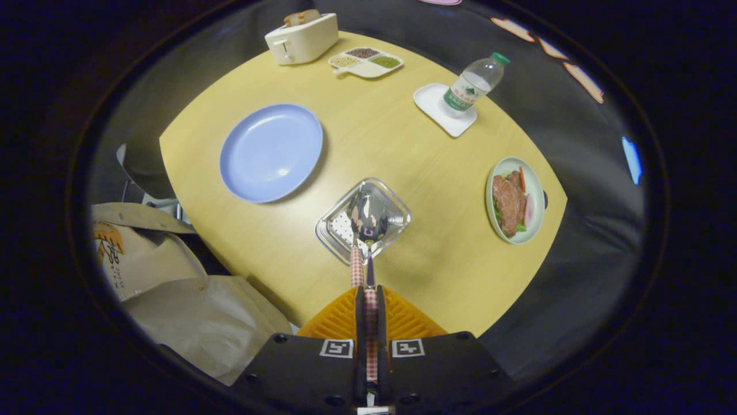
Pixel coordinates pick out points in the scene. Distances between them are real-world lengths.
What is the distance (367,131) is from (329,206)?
17.2cm

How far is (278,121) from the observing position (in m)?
0.290

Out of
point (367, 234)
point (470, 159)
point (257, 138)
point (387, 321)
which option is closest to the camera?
point (387, 321)

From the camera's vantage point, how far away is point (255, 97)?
11.78 inches

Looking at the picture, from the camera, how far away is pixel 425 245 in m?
0.319

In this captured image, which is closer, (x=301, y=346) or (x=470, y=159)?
(x=301, y=346)

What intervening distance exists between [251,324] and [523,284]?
1.896 feet

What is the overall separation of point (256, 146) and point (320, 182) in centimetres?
16.3

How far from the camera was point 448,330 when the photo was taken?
1.047 feet

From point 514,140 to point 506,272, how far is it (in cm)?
37.4

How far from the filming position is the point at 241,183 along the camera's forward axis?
0.934 feet

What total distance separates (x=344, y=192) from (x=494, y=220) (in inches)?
11.06

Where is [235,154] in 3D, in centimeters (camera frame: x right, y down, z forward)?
(-27.0, -13.6, 28.1)

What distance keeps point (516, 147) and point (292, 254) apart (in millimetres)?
577

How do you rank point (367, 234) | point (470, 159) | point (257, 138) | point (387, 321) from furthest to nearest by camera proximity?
point (470, 159)
point (257, 138)
point (367, 234)
point (387, 321)

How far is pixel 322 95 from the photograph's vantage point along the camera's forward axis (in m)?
0.311

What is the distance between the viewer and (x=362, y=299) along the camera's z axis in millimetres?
121

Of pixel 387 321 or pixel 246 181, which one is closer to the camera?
pixel 387 321

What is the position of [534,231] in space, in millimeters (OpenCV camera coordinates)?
(366, 44, 310)

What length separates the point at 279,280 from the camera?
304mm

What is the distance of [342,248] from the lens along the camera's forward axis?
300 millimetres

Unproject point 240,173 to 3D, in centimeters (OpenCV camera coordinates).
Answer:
(-25.2, -9.0, 28.7)
